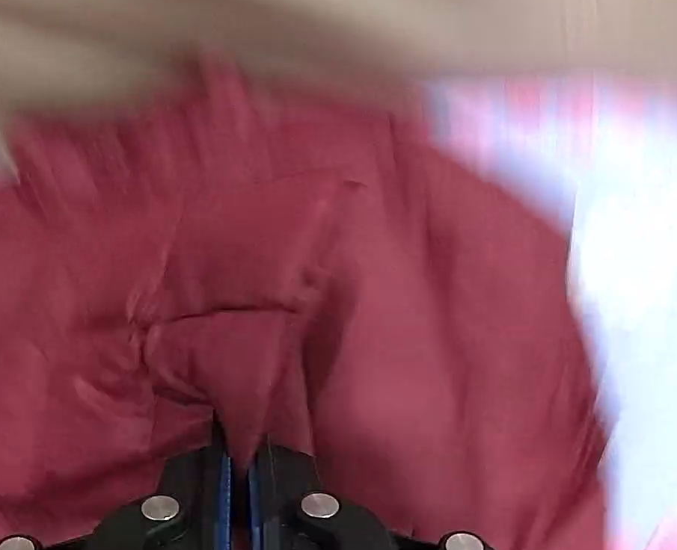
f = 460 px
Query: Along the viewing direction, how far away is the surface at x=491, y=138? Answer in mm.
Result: 289 mm
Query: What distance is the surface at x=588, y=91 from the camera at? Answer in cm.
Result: 31.4 cm
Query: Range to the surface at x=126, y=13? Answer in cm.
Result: 25.3 cm
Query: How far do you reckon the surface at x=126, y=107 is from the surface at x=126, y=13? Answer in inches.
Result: 3.4 in
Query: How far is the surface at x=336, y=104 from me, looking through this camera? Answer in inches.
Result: 12.1 in
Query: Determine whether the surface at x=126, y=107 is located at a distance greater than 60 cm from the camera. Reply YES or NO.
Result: NO
